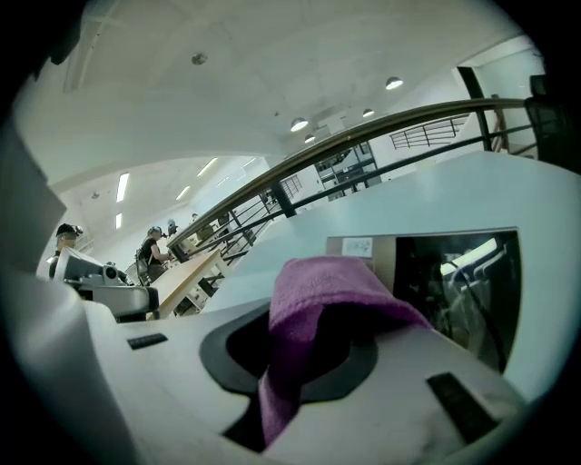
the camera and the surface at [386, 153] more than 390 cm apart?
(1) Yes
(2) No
1
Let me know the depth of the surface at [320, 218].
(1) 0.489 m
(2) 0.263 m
1
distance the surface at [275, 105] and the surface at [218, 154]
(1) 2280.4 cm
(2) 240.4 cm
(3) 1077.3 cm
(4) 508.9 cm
2
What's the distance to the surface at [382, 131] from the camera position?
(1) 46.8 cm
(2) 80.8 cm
1
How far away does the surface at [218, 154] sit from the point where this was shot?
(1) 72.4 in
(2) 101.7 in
2
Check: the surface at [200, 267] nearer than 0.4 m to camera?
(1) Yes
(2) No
2
